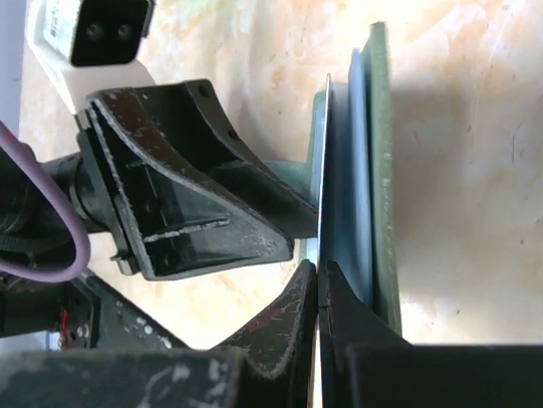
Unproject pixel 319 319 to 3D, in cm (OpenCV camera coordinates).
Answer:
(1.1, 2.6, 9.7)

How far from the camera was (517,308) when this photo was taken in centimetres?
16.5

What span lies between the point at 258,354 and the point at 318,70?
0.675 feet

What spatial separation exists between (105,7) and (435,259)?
20.4 centimetres

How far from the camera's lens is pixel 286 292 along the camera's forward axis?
0.111 meters

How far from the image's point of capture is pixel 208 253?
0.230 meters

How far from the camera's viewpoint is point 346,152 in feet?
0.454

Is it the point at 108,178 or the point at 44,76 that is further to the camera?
the point at 44,76

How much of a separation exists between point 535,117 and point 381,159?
87 millimetres

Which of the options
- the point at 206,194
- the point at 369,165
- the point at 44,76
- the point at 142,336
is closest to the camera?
the point at 369,165

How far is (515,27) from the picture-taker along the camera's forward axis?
0.166 meters

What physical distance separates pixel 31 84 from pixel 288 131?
1.822ft

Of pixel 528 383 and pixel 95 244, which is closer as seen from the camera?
pixel 528 383

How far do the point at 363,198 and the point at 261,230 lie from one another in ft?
0.290

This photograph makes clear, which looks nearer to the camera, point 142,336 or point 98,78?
point 98,78

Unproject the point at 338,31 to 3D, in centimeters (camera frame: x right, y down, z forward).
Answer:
(3.8, -9.6, 23.9)

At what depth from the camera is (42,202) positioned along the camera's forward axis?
0.287 meters

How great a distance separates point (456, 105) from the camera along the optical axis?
0.609 ft

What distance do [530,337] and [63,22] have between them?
25.7 centimetres

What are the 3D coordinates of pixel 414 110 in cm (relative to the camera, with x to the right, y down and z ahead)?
(6.9, -4.5, 20.2)

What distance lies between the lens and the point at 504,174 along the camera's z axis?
0.169 m

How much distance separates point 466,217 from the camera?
0.596ft

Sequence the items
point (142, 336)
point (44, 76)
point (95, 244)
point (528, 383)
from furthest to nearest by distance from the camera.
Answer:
point (44, 76) > point (95, 244) > point (142, 336) > point (528, 383)
